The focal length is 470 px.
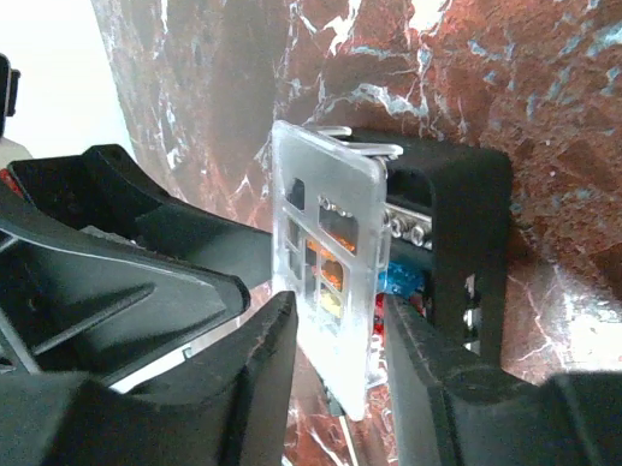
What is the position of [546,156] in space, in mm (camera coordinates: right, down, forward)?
(65, -21, 126)

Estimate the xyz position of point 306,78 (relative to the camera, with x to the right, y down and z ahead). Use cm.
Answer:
(-0.2, -7.2, 22.2)

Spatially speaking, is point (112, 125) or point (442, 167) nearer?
point (442, 167)

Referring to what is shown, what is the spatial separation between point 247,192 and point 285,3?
138 millimetres

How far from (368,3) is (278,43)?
75 mm

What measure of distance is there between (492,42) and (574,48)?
0.99 inches

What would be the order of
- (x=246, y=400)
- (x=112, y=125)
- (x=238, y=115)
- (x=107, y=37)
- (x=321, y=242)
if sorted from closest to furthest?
(x=246, y=400) → (x=321, y=242) → (x=238, y=115) → (x=107, y=37) → (x=112, y=125)

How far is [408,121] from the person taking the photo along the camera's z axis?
17.0 centimetres

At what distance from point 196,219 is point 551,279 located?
158 millimetres

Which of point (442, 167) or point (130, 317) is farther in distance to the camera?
point (130, 317)

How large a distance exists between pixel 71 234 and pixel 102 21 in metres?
0.511

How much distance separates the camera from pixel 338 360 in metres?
0.164

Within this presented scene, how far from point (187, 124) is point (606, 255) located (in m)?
0.356

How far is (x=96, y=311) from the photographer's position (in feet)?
0.586

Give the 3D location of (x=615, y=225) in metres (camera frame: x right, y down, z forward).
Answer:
(0.077, -0.002, 0.113)

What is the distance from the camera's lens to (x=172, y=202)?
236 mm

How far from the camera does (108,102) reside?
0.690 m

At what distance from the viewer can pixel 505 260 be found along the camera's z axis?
0.146 meters

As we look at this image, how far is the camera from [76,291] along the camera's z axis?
0.588 feet

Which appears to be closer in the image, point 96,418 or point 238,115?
point 96,418

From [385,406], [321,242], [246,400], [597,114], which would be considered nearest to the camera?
[246,400]

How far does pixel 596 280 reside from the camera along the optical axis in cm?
12.2

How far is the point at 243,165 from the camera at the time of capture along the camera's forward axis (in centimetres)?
32.1
